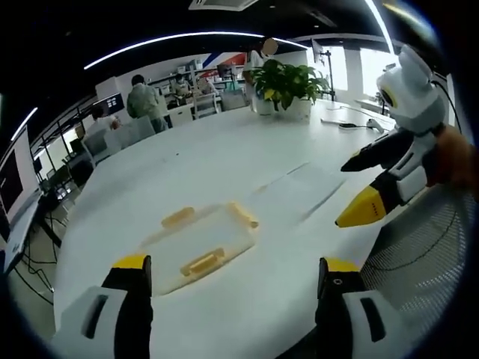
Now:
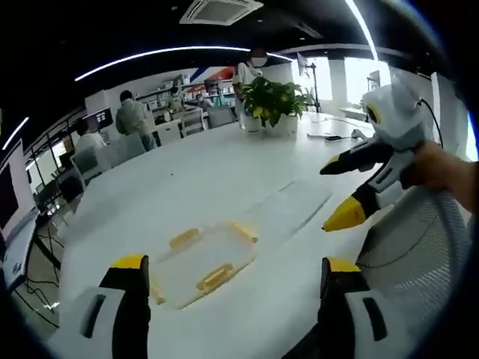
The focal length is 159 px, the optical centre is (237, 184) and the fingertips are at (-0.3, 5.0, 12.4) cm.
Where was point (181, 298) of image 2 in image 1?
[166, 284]
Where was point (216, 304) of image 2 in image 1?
[204, 293]
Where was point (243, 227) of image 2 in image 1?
[243, 210]
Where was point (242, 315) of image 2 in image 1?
[230, 308]
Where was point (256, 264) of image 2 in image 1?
[254, 251]
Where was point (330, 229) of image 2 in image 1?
[344, 225]
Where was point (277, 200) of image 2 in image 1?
[284, 183]
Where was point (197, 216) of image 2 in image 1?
[199, 196]
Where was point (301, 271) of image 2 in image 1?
[304, 263]
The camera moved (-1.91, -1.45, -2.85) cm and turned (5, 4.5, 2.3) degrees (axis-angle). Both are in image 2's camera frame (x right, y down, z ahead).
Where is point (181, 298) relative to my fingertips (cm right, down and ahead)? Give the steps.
In image 1: (166, 284)
Lens distortion: large, but it has little effect on this depth
With the camera's turn undone = (166, 284) rotated by (-5, -4.5, -2.3) degrees = (150, 313)
Parallax in x = 150 - 181 = -31 px
Pixels from centre = 150 - 237 = -87 px
Depth = (focal length * move right - pixels from centre * move ahead) / parallax = (159 * (-1.91) - (-87) * (-2.85)) / (-31) = (-303.69 - 247.95) / (-31) = -551.64 / (-31) = 17.8 cm
Right of the camera ≈ -8.2 cm
Down from the camera ≈ 16.8 cm
From the fingertips = (right, down, depth) - fingertips = (-8.2, 16.8, 17.8) - (-0.3, 5.0, 12.4) = (-7.9, 11.8, 5.4) cm
Would the fingertips close on that exact spot? no
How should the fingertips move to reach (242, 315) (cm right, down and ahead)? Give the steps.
In image 1: (230, 308)
Lens distortion: too large to triangulate
Depth by eye ≈ 15.5 cm
Right of the camera ≈ 0.6 cm
Down from the camera ≈ 17.1 cm
From the fingertips = (right, down, depth) - fingertips = (0.6, 17.1, 15.5) - (-0.3, 5.0, 12.4) = (0.9, 12.1, 3.1) cm
Would the fingertips close on that exact spot? no
